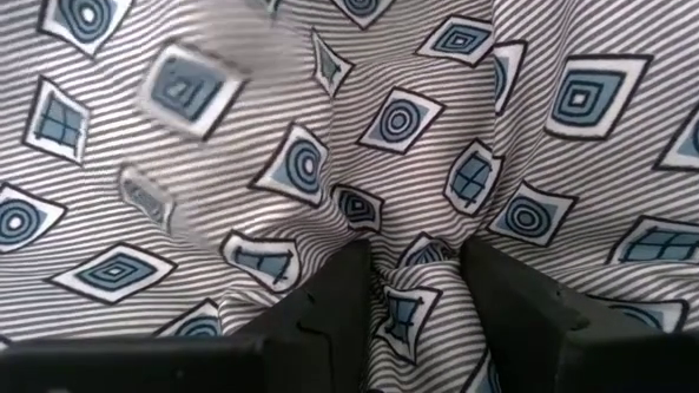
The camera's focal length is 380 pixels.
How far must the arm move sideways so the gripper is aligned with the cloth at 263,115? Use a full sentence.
Relative to the jaws, the side-to-side position of the cloth at 263,115 is 38mm to the left.
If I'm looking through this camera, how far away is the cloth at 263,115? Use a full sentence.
The cloth at 263,115 has a depth from the camera of 93mm.
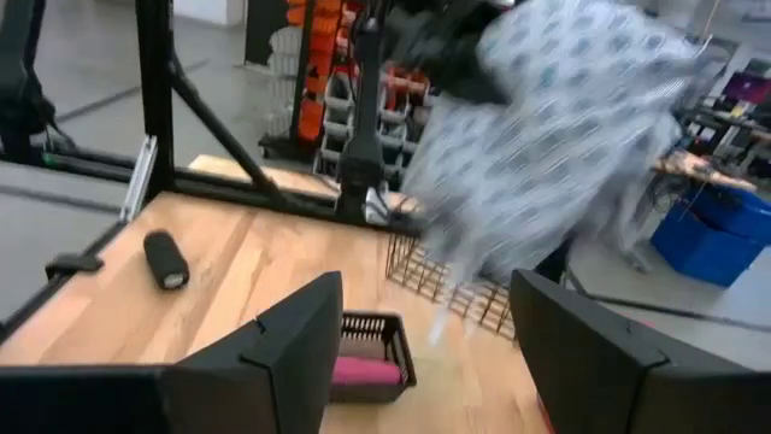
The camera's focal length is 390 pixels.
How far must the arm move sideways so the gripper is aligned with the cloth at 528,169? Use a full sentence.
Relative to the jaws, the side-to-side position of the cloth at 528,169 is 92mm to the right.
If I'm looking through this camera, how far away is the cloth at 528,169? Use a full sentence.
The cloth at 528,169 has a depth from the camera of 291mm.
